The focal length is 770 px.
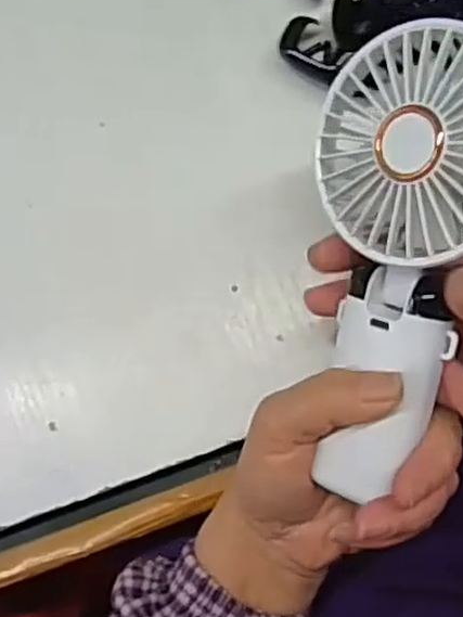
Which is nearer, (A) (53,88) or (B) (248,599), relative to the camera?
(B) (248,599)

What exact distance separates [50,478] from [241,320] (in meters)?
0.126

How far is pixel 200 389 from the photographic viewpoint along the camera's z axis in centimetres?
39.4

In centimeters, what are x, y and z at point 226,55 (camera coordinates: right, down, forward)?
(-0.2, -12.9, 39.8)

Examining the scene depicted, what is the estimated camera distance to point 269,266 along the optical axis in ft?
1.282

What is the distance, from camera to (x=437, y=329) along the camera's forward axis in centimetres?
28.4

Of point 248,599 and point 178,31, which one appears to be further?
point 178,31

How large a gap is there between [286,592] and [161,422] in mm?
108

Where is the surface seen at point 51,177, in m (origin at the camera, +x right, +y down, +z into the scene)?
(-0.093, -0.069, 0.418)

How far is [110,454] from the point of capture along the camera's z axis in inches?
15.69

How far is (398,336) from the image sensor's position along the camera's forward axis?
0.286 meters

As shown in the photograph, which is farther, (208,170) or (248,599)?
(208,170)

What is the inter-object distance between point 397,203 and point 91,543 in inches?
9.79

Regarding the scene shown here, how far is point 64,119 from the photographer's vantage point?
0.417 meters

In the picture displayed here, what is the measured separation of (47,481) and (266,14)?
0.262 metres

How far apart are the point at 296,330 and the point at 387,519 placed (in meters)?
0.125

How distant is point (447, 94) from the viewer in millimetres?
262

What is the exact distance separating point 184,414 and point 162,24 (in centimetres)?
20.1

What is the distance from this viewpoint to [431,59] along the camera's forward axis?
0.267 m

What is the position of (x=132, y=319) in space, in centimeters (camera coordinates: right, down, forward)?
(-5.0, 0.6, 40.4)

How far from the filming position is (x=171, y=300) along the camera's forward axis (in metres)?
0.402
